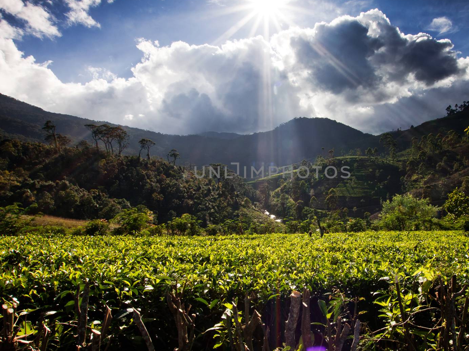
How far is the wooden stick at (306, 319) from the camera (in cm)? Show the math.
Edges: (304, 287), (308, 348)
Actual size ~ 27.2 cm
Size in the image = sqrt((308 - 304)**2 + (348 - 287)**2) = 61 px
Focal length ~ 260 px
Distance from the camera = focal length * actual size / size in the image = 260 * 27.2 / 61 = 115.9 cm
